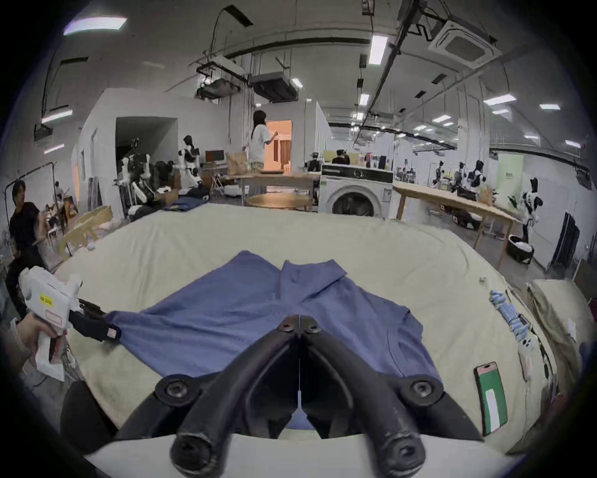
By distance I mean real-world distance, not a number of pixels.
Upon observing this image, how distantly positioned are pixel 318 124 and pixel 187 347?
22.680ft

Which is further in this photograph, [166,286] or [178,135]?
[178,135]

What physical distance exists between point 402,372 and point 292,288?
0.916ft

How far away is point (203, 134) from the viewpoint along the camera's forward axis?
433.4cm

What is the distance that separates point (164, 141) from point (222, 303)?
5818mm

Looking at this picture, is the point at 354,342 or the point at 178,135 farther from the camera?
the point at 178,135

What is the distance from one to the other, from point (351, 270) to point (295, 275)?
169 mm

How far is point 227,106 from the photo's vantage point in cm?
471.8

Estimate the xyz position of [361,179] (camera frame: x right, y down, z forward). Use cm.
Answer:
(48.1, -45.2, 124.2)

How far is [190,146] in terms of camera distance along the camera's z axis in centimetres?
297.3

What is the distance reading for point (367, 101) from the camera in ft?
17.209

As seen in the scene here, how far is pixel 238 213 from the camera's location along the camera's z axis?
0.968 metres

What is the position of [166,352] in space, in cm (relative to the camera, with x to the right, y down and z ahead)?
(-23.1, 19.8, 21.1)

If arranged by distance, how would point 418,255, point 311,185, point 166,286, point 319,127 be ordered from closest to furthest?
point 166,286 → point 418,255 → point 311,185 → point 319,127

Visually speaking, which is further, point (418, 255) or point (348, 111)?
point (348, 111)

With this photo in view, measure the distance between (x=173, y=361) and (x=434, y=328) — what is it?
51.0 centimetres

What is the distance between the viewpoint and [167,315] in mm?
277

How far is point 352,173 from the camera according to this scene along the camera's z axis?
1247mm

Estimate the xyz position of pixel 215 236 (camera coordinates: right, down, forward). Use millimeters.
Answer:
(-334, -13, 662)

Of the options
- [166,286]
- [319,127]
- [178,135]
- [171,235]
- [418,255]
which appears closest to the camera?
[166,286]

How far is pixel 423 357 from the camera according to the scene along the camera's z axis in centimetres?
20.6

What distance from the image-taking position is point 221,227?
0.747 metres

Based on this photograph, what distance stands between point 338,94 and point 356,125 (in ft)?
5.306
